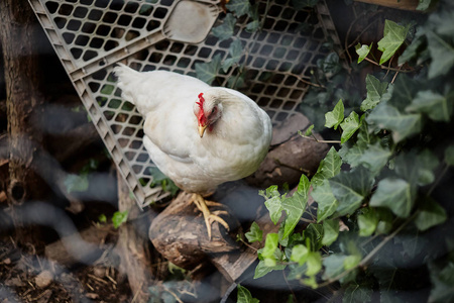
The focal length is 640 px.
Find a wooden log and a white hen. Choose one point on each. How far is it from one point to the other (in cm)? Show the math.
Wooden log: pixel (189, 234), depth: about 145.9 cm
White hen: pixel (197, 129), depth: about 133.5 cm
Difference across the image: about 23.5 cm
Depth difference = 145.9 - 133.5 = 12.4 cm
Straight-line distance = sqrt(difference across the image^2 + depth difference^2) = sqrt(23.5^2 + 12.4^2) = 26.6 cm
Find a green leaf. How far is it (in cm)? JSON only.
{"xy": [296, 205], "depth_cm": 115.5}
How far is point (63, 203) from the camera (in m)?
1.733
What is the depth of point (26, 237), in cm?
162.8
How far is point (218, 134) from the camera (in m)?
1.308
